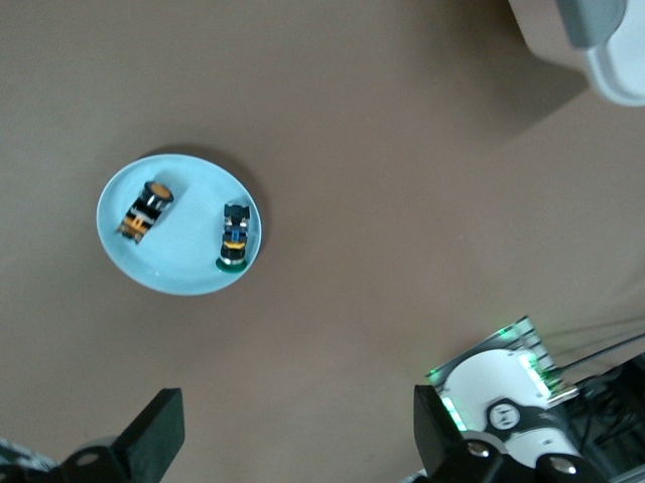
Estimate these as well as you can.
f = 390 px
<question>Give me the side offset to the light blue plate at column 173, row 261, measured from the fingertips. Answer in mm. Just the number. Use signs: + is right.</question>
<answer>-183</answer>
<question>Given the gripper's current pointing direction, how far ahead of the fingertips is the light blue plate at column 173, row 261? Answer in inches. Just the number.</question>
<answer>13.1</answer>
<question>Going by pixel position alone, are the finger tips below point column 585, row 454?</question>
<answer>no</answer>
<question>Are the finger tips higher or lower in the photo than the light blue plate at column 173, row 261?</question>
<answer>lower</answer>
